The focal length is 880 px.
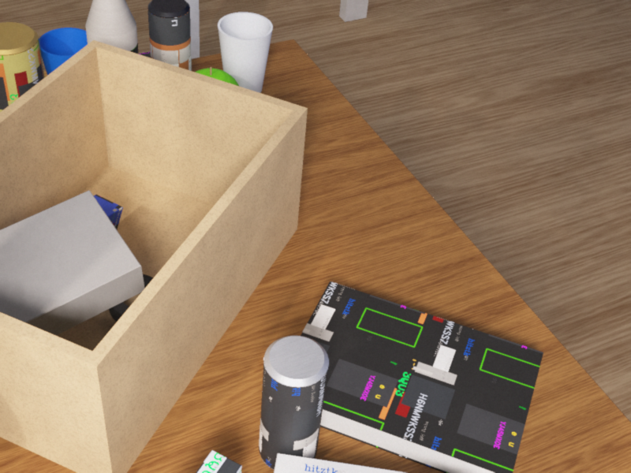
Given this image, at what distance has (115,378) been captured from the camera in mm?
689

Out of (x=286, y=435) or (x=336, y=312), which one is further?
(x=336, y=312)

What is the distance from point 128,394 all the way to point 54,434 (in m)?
0.082

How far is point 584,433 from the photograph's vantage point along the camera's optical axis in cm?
84.7

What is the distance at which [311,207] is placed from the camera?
3.469 feet

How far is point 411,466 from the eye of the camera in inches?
31.72

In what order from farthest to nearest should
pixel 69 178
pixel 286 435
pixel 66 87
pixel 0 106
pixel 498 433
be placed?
pixel 0 106 → pixel 69 178 → pixel 66 87 → pixel 498 433 → pixel 286 435

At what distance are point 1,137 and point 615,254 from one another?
6.258ft

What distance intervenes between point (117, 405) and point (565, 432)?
42.5 centimetres

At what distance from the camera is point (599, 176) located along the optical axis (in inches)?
104.27

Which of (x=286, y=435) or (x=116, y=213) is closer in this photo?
(x=286, y=435)

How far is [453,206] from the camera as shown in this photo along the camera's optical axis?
2494 millimetres

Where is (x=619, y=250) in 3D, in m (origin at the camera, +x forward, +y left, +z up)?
(2.412, -0.830, -0.038)

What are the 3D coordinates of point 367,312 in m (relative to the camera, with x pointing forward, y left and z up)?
(0.902, -0.053, -0.078)

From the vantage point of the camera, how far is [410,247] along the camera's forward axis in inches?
40.12

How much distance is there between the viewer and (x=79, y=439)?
0.734m

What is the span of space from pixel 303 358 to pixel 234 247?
6.71 inches
